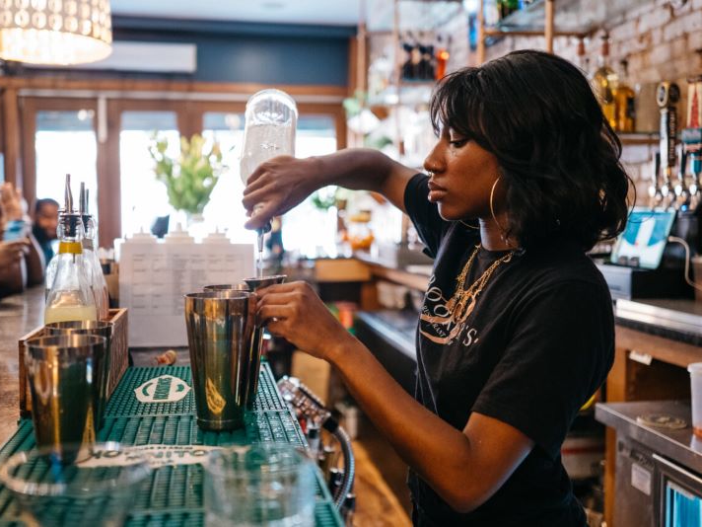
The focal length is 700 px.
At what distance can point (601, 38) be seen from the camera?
3.38 metres

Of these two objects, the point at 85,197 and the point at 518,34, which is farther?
the point at 518,34

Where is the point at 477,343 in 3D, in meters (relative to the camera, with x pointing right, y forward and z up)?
(0.20, 1.14, -0.13)

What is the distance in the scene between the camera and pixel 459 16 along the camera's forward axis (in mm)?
5171

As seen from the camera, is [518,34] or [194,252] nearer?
[194,252]

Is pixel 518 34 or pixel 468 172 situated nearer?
pixel 468 172

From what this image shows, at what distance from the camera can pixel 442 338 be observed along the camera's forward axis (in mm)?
1254

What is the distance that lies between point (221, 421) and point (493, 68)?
2.29 feet

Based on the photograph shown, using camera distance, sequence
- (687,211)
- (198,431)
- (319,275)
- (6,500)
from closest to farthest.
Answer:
1. (6,500)
2. (198,431)
3. (687,211)
4. (319,275)

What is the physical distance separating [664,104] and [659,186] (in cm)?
32

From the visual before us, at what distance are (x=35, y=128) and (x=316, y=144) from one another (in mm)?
2804

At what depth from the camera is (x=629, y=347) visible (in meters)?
2.22

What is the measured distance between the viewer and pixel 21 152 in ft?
22.2

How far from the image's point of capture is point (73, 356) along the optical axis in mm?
797

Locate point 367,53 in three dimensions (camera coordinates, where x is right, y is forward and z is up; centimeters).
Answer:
(17, 725, 216)

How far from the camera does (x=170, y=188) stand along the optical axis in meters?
3.09

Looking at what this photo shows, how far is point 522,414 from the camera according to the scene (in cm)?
96

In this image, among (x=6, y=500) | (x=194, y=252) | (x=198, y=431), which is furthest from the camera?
(x=194, y=252)

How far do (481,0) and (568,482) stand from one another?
277cm

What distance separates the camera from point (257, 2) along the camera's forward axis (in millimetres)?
6221

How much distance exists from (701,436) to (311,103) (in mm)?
6099

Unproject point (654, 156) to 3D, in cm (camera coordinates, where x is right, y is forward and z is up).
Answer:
(125, 291, 44)

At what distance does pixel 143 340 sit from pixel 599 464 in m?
1.71
